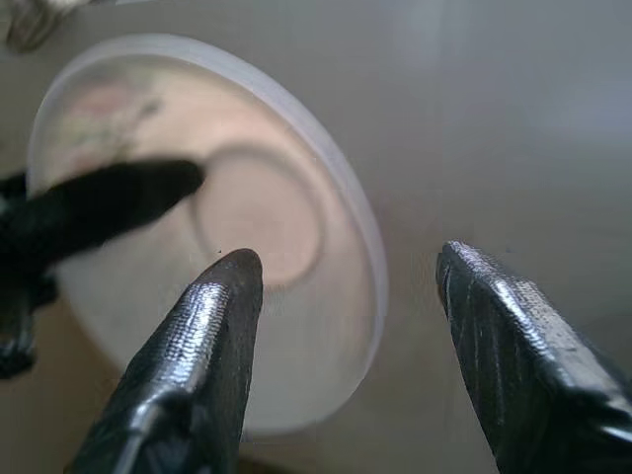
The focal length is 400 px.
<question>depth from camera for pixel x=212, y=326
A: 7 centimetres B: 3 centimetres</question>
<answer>A</answer>
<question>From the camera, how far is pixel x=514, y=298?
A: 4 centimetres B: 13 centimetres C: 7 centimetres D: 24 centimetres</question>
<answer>C</answer>
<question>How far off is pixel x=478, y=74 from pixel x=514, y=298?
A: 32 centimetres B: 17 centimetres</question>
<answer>A</answer>
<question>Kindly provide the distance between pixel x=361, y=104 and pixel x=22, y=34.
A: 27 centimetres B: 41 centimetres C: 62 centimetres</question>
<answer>B</answer>
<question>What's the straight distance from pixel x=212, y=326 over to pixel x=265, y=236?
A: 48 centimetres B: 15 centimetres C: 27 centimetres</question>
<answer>B</answer>
